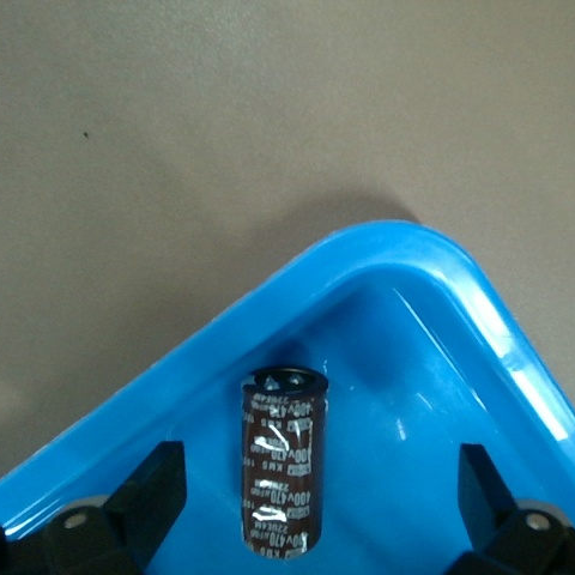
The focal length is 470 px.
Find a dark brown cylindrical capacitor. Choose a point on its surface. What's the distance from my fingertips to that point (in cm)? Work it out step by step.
Where the fingertips would meet: at (322, 468), depth: about 16.4 cm
Dark brown cylindrical capacitor: at (284, 401), depth: about 14.8 cm
Forward = object depth - fingertip depth = 14.8 - 16.4 = -1.6 cm
Right of the fingertips: about -1.1 cm
Down from the fingertips: about -2.7 cm
Total distance = sqrt(forward^2 + right^2 + down^2) = sqrt((-1.6)^2 + (-1.1)^2 + (-2.7)^2) = 3.3 cm
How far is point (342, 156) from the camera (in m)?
0.162
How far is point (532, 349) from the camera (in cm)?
14.7
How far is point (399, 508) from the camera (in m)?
0.191
